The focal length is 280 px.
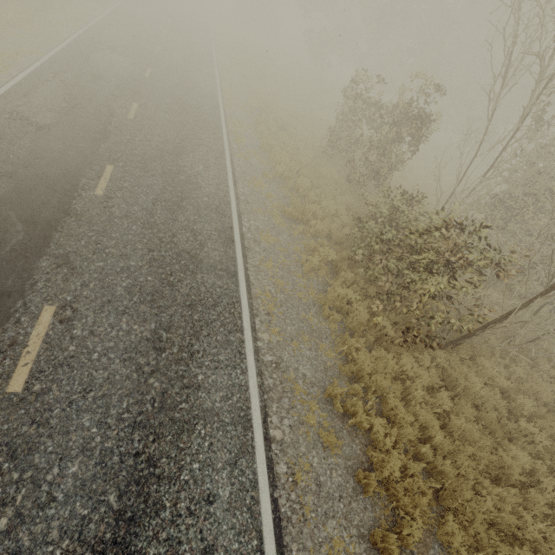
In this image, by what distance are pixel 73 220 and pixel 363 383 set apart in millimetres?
7549

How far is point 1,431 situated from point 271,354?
14.2 ft

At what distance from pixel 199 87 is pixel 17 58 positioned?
7602 millimetres

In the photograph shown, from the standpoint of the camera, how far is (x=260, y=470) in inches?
177

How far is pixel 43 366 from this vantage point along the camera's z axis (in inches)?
170

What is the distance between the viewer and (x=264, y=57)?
2753cm

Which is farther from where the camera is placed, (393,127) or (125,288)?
(393,127)

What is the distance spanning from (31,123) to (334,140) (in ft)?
39.9

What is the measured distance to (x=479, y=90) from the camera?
77.6 ft

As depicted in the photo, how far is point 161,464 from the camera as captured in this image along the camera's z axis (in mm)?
4059

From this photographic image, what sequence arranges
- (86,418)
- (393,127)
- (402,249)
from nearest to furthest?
1. (86,418)
2. (402,249)
3. (393,127)

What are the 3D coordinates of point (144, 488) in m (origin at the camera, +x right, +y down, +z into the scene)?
(-1.83, 2.90, 3.82)

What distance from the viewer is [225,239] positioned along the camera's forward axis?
7832mm

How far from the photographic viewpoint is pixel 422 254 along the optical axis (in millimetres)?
6516

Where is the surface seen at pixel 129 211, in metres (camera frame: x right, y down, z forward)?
(-3.81, -1.71, 7.15)

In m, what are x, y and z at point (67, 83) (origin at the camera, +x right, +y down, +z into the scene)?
(-7.93, -7.31, 10.47)

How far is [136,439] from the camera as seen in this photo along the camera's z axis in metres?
4.14

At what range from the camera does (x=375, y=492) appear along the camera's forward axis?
5.04 metres

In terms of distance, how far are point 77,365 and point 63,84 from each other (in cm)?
1145

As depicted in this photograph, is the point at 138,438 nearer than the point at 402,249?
Yes

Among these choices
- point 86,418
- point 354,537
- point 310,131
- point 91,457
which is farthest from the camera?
point 310,131

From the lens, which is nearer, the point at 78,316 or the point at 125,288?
the point at 78,316

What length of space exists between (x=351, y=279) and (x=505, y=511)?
5856 mm
